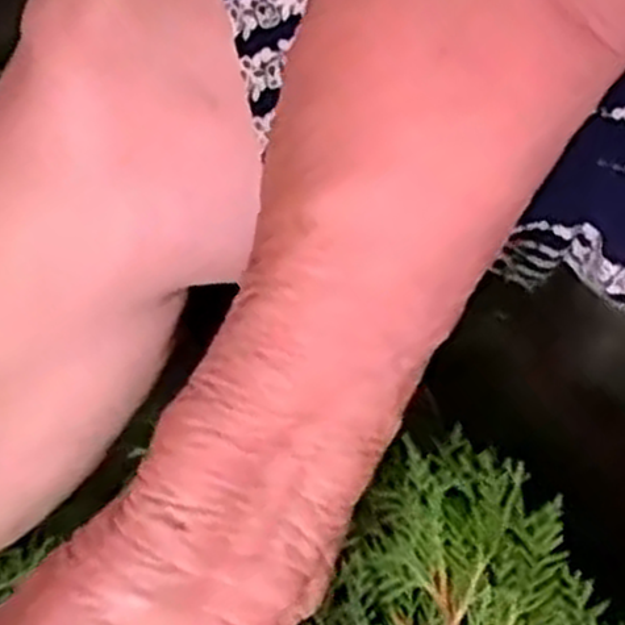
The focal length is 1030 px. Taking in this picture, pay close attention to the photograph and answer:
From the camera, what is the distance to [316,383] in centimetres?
26.7

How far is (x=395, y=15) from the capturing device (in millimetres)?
264

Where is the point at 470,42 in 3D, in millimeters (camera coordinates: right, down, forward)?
(41, -70, 264)

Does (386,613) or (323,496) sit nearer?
(323,496)

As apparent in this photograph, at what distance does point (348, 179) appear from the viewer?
0.868ft

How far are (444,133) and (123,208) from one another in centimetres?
11.7

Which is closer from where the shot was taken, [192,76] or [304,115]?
[304,115]

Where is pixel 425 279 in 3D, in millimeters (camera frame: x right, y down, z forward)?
(29, -9, 271)

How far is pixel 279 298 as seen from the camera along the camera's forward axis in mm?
268

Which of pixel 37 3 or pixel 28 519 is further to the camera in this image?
pixel 28 519

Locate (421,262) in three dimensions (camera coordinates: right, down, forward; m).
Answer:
(0.028, -0.013, 0.269)

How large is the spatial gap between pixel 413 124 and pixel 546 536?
153 mm

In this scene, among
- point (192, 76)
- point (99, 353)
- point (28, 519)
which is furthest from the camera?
point (28, 519)

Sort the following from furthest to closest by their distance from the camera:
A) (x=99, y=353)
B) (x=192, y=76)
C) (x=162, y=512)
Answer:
1. (x=99, y=353)
2. (x=192, y=76)
3. (x=162, y=512)

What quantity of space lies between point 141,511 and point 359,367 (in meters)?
0.065

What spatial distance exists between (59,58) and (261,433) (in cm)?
14.1

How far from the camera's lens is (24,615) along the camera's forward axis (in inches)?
10.54

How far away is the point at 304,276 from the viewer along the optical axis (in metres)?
0.266

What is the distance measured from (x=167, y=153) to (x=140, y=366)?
0.090m

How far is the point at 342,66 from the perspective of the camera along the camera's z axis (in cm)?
27.2

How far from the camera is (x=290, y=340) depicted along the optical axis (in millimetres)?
266

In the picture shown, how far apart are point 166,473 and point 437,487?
128 mm

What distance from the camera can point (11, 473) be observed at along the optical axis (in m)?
0.388
